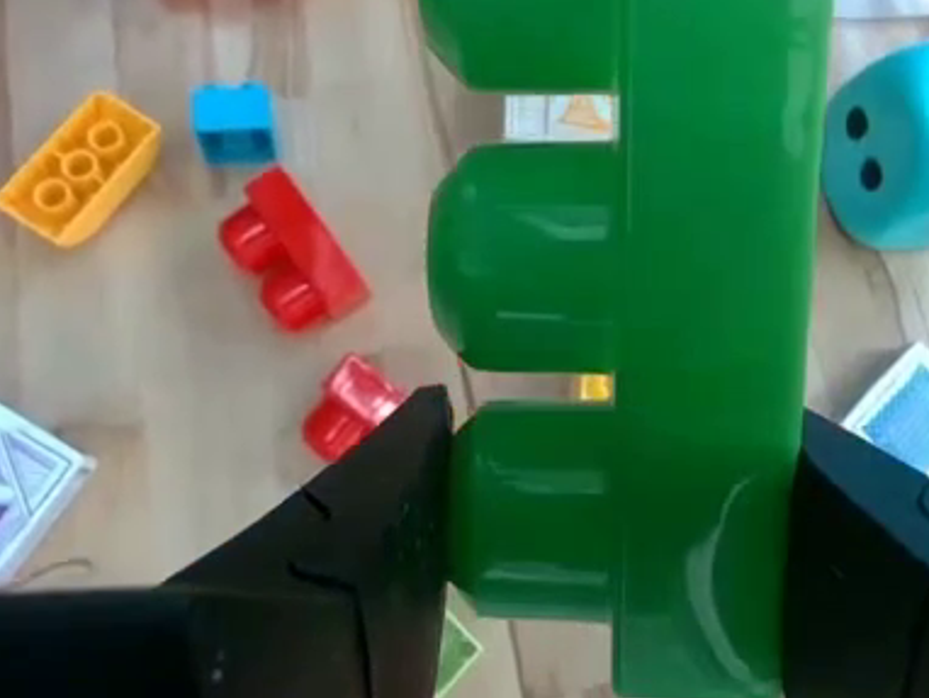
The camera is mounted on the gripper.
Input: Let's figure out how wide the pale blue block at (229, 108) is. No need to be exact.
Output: About 3 cm across.
